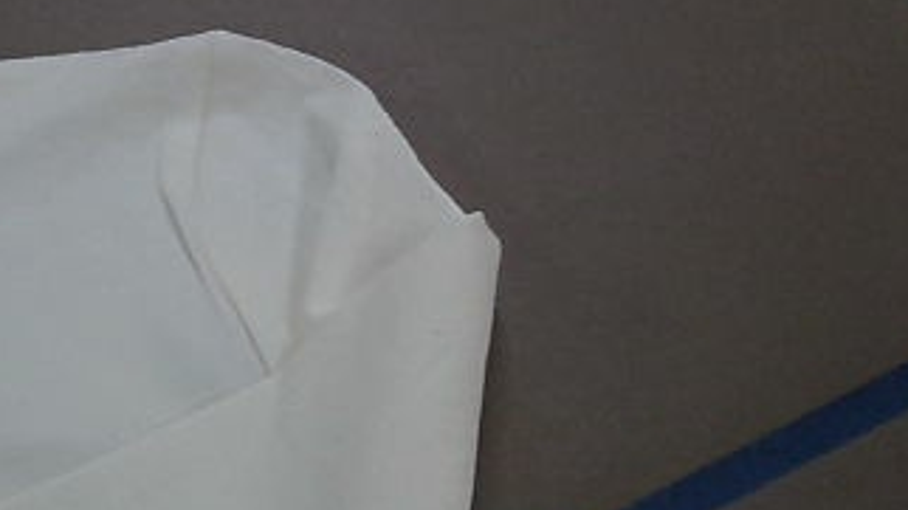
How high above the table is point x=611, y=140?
0.000 metres
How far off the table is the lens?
0.284 metres
